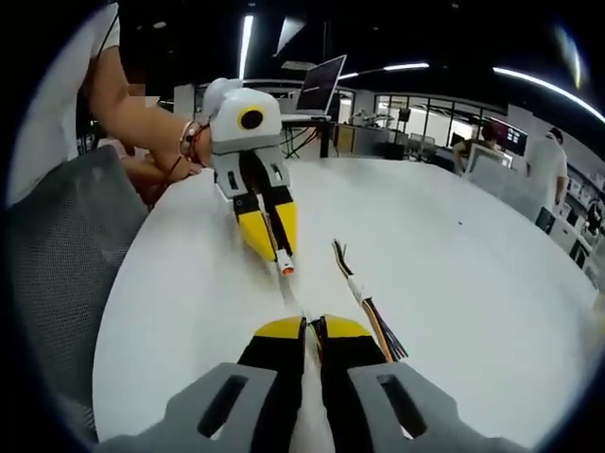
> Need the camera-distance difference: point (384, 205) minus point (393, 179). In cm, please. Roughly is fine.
-17 centimetres
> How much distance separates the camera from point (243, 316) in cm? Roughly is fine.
16 centimetres
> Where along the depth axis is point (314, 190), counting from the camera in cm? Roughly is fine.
41 centimetres
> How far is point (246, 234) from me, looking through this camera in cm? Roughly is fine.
17 centimetres
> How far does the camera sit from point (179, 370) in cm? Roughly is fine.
10 centimetres
